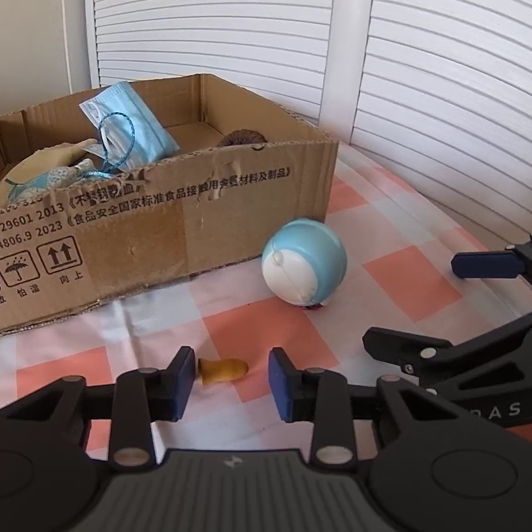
* **d(the blue face mask seen at 134,140, the blue-and-white soft toy seen at 304,258):** 18.6 cm.
* **d(the patterned cloth seen at 404,237, the cardboard box seen at 27,264):** 25.3 cm.
* **the blue-and-white soft toy seen at 304,258_width:** 4.3 cm.
